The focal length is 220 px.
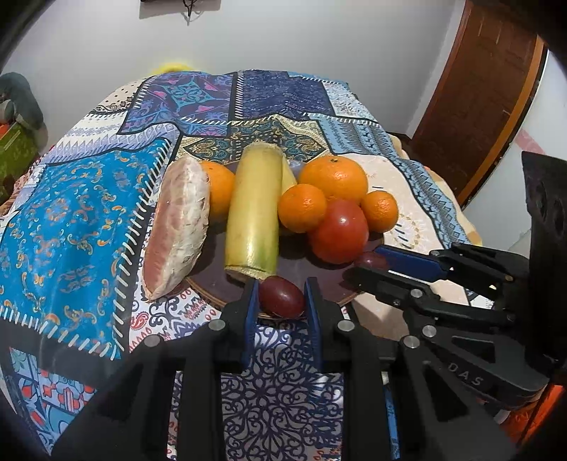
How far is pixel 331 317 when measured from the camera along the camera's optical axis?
85 millimetres

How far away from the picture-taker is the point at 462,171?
4.286 ft

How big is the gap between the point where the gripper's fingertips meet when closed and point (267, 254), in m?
0.02

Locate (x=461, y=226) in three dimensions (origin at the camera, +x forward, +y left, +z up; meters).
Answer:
(0.265, -0.285, 0.004)

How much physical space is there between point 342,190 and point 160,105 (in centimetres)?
31.5

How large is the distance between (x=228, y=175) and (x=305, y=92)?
14.25 inches

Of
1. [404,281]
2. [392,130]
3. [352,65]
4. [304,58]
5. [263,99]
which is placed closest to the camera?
[404,281]

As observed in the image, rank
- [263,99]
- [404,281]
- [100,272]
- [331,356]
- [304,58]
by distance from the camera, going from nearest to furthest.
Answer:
1. [331,356]
2. [404,281]
3. [100,272]
4. [263,99]
5. [304,58]

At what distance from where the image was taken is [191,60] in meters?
0.81

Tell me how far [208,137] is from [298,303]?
282 millimetres

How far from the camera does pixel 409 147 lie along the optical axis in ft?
5.99

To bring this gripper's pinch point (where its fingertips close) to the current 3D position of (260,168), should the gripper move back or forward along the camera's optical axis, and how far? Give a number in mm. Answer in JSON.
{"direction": "forward", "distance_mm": 25}

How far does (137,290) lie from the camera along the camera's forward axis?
133mm

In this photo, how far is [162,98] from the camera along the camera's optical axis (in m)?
0.28

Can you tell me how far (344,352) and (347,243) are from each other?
0.306 ft

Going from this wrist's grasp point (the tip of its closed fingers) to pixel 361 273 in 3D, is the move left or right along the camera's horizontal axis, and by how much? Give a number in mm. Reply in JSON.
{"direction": "right", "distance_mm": 49}

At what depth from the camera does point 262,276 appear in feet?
0.42

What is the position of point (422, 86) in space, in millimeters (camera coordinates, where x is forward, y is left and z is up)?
(1374, -1270, 1298)

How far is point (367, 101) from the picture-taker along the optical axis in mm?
1403

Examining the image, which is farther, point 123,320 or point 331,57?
point 331,57

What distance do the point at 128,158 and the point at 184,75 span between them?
11.41 inches

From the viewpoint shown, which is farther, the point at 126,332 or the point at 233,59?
the point at 233,59

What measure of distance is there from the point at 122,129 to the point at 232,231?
297mm

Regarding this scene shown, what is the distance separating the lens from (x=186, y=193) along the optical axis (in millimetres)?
123

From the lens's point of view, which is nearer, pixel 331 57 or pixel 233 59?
pixel 233 59

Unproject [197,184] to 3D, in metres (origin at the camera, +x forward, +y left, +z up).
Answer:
(0.128, 0.054, 0.028)

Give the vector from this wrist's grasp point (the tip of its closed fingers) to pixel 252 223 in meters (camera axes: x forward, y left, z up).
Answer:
(0.007, 0.020, 0.038)
